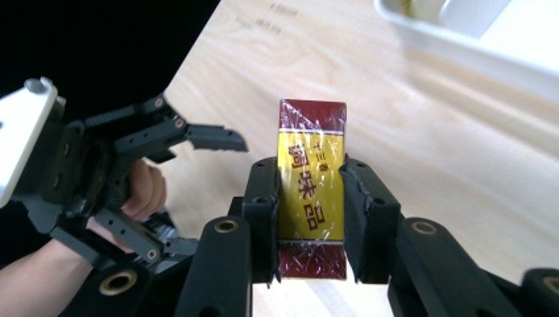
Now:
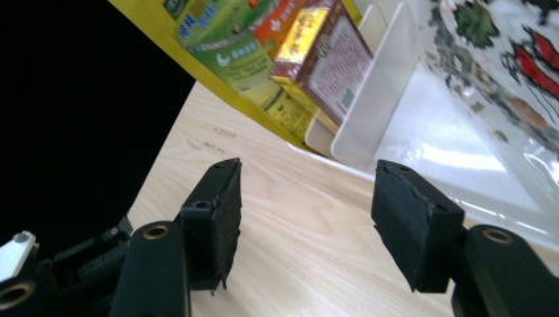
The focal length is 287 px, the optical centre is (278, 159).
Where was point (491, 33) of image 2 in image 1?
out of view
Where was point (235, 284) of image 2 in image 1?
hidden
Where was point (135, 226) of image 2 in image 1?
[171, 104]
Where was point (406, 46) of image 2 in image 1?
out of view
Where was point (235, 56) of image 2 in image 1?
out of view
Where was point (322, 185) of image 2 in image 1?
[399, 74]
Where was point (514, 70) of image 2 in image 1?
out of view
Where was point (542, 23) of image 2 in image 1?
out of view
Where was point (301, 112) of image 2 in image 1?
out of view
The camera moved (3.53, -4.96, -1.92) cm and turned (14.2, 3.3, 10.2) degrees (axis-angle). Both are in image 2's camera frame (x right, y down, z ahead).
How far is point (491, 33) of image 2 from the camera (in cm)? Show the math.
In image 1: out of view, so can't triangulate
Estimated depth ~ 14.0 cm
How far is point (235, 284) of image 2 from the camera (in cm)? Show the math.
In image 1: hidden, so can't triangulate
Estimated depth ~ 29.3 cm
